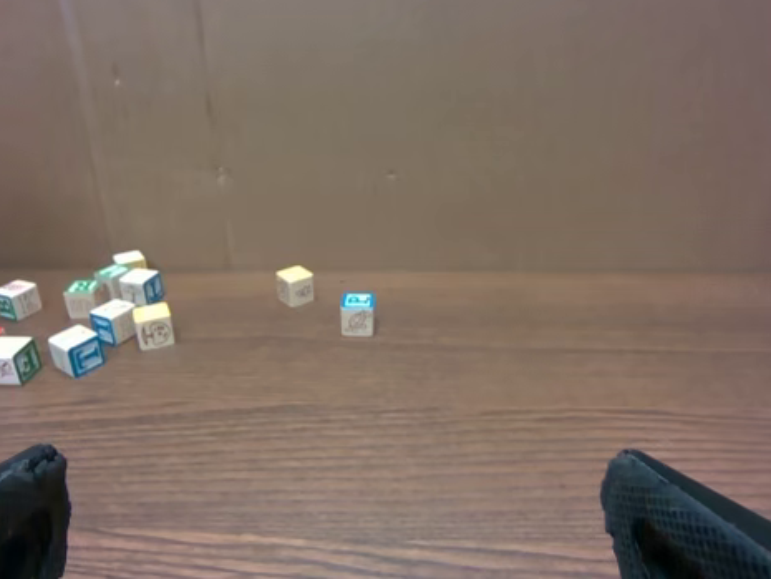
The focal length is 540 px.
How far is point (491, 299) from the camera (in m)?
0.555
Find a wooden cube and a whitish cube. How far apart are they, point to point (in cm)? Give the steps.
Wooden cube: pixel (9, 360), depth: about 43.5 cm
Whitish cube: pixel (75, 345), depth: about 45.1 cm
Offset across the image: about 4.8 cm
Depth offset = 45.1 - 43.5 = 1.6 cm
Total distance = sqrt(offset across the image^2 + depth offset^2) = sqrt(4.8^2 + 1.6^2) = 5.1 cm
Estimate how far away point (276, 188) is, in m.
0.610
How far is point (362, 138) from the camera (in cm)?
57.7
